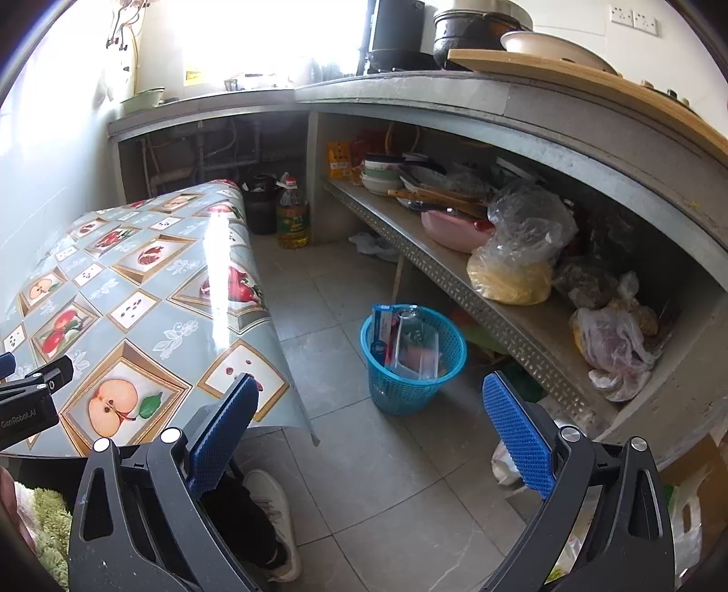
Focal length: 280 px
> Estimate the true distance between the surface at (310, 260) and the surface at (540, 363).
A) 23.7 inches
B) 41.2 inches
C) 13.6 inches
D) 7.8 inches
B)
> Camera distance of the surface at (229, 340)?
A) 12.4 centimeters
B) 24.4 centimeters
B)
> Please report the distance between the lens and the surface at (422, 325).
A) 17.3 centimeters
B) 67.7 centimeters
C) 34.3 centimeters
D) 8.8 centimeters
B)
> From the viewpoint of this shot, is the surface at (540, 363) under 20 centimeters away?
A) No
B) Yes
A)
